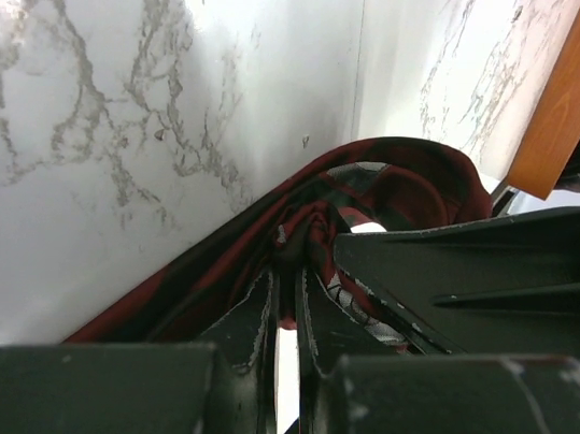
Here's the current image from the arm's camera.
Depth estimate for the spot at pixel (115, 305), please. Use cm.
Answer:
Roughly 11.0cm.
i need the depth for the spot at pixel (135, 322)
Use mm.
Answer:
Roughly 115mm.
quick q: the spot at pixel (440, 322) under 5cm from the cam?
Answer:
No.
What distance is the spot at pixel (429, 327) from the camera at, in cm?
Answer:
Roughly 11.8cm.
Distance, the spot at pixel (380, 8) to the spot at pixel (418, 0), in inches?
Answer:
Roughly 1.0in.
